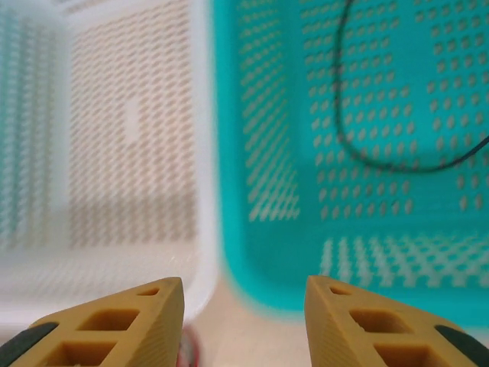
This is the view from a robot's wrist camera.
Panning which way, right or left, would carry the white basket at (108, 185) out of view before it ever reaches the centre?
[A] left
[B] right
B
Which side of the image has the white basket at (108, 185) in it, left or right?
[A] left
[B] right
A
